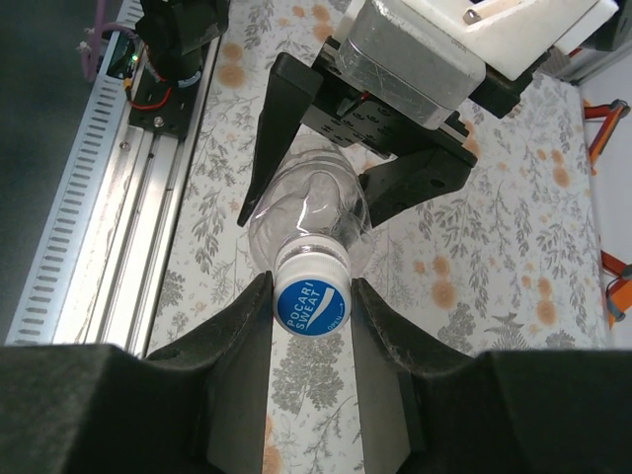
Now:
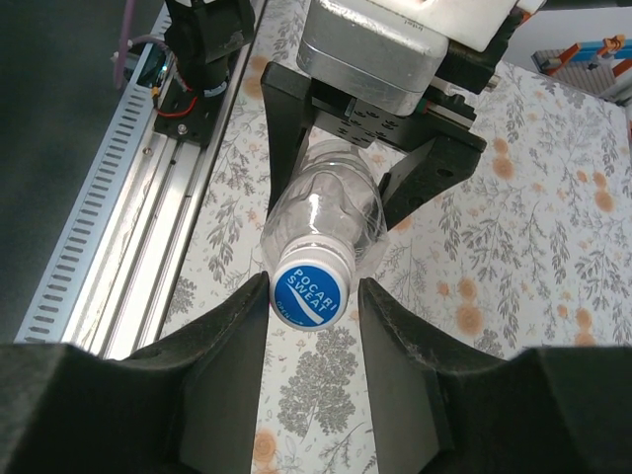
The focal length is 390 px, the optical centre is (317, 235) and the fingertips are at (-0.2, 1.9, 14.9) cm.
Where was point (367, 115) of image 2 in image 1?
[366, 118]
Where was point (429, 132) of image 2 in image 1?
[425, 143]
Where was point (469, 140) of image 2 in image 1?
[463, 155]
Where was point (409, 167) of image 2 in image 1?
[397, 173]
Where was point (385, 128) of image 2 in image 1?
[378, 133]
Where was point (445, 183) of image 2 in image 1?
[434, 192]
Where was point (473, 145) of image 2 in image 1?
[466, 160]
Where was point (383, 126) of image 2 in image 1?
[378, 131]
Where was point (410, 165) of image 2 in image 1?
[399, 171]
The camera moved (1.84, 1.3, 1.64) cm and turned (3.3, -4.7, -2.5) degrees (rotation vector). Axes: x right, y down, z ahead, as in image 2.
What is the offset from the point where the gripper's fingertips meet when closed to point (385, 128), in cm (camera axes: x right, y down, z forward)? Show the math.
In image 1: (378, 133)
Lens distortion: small
Without the rotation = (378, 133) rotated by (-3.3, 4.7, 2.5) degrees = (414, 159)
Parallax in y = 159 - 128 = 31 px
Pixels from centre = 159 - 235 = -76 px
Depth = (focal length * move down - pixels from centre * move ahead) / parallax = (390 * 1.3 - (-76) * 1.64) / 31 = (507 - (-124.64)) / 31 = 631.64 / 31 = 20.4 cm
Right of the camera = (x - centre x) * depth / focal length = (385 - 317) * 20.4 / 390 = 3.6 cm
Down from the camera = (y - centre y) * depth / focal length = (128 - 235) * 20.4 / 390 = -5.6 cm
From the fingertips = (right, down, depth) - fingertips = (3.6, -5.6, 20.4) - (-0.2, 1.9, 14.9) = (3.8, -7.5, 5.5) cm
Is that point where the fingertips would close? no
